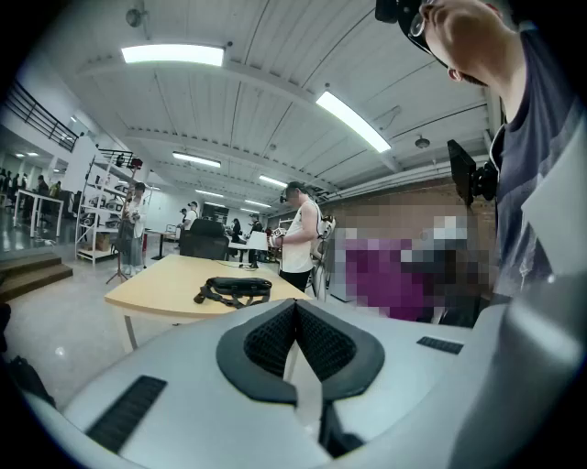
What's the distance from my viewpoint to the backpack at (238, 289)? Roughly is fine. The backpack at (238, 289) sits about 67 centimetres away.
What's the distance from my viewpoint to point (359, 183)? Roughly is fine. Point (359, 183) sits about 354 centimetres away.
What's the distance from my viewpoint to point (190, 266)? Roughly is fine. Point (190, 266) sits about 93 centimetres away.
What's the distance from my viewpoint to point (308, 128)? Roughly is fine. Point (308, 128) sits about 199 centimetres away.
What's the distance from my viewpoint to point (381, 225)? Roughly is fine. Point (381, 225) sits about 282 centimetres away.
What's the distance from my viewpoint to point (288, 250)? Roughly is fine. Point (288, 250) sits about 123 centimetres away.
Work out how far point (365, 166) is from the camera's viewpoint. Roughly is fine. Looks like 270 centimetres.
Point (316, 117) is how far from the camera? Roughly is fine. The depth is 172 centimetres.
